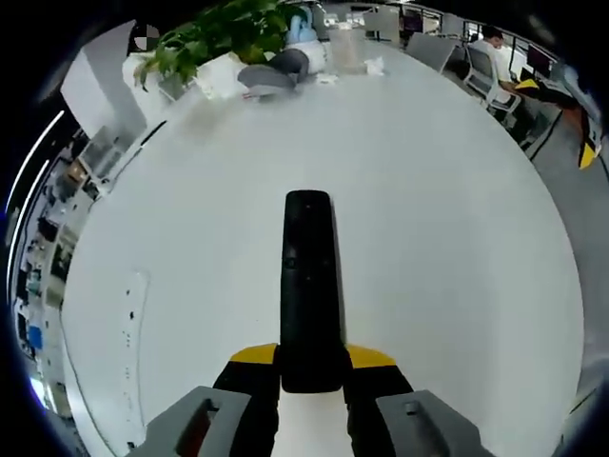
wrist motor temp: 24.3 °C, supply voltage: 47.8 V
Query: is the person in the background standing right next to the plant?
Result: No, they're across the room
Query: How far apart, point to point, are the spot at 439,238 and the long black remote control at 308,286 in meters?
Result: Between the spot at 439,238 and the long black remote control at 308,286, the distance is 0.114 meters.
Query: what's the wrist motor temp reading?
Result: 24.3 °C
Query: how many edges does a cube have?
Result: 12 edges
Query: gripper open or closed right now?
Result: Partly open, around the black object
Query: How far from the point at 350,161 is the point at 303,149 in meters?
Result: In the real scene, the point at 303,149 and the point at 350,161 are separated by 0.059 meters, point to point.
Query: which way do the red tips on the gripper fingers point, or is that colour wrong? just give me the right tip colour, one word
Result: Yellow
